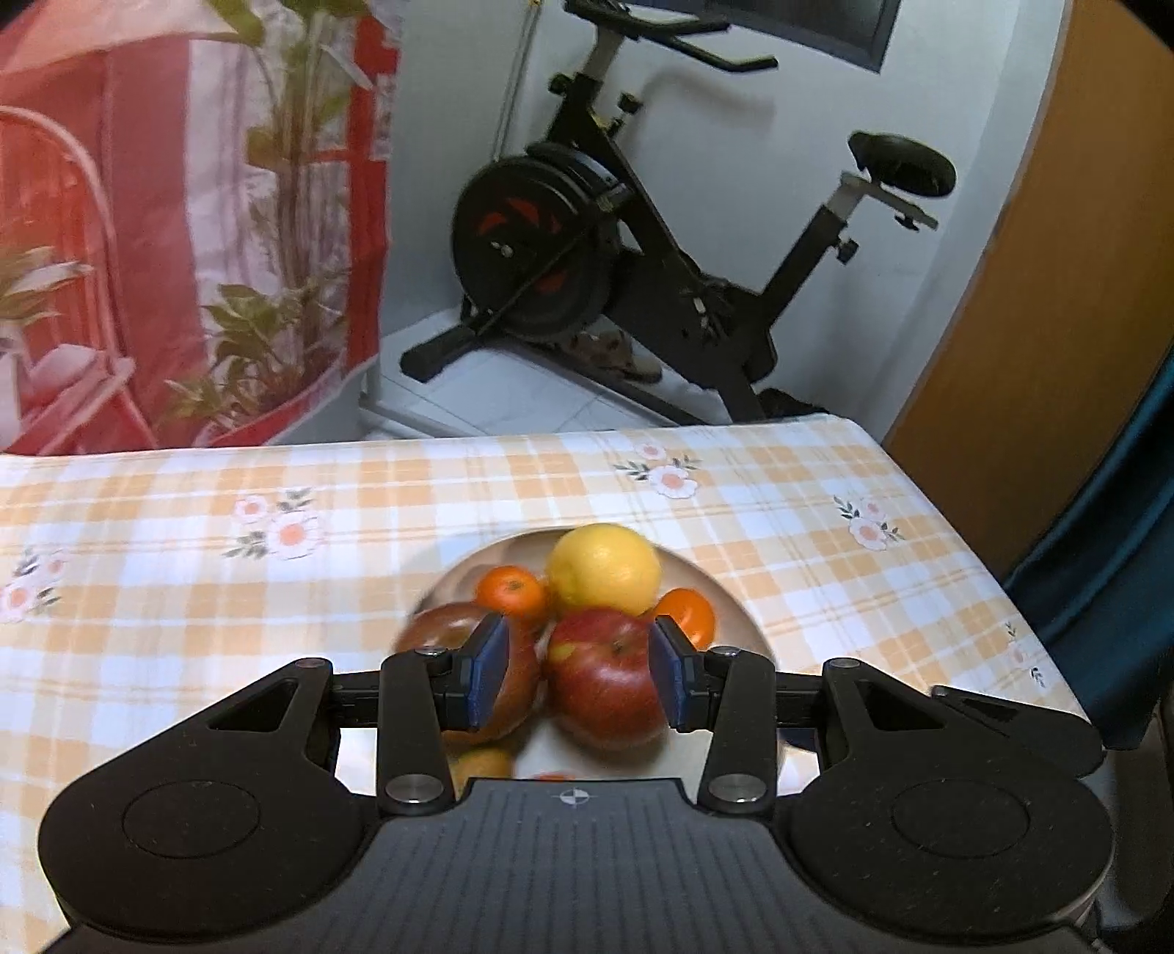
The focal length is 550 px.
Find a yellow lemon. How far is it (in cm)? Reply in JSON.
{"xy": [601, 564], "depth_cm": 26.4}
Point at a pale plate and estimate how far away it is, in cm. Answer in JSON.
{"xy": [544, 750], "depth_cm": 24.1}
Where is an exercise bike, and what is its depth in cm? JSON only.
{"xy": [544, 263], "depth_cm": 117.7}
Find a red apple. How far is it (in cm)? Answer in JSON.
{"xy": [601, 693], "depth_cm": 21.2}
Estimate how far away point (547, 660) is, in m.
0.23
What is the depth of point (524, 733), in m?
0.24
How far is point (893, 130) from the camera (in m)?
0.86
